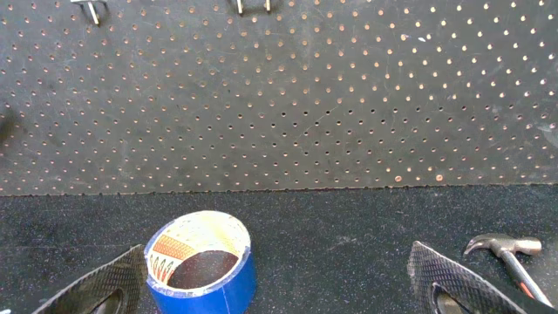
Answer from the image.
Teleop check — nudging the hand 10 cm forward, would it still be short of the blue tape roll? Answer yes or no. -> No.
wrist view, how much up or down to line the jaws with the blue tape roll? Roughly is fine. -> 12 cm down.
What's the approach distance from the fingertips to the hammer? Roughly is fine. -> About 12 cm.
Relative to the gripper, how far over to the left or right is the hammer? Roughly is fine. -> 21 cm right.
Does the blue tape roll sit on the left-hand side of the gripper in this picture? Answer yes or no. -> Yes.
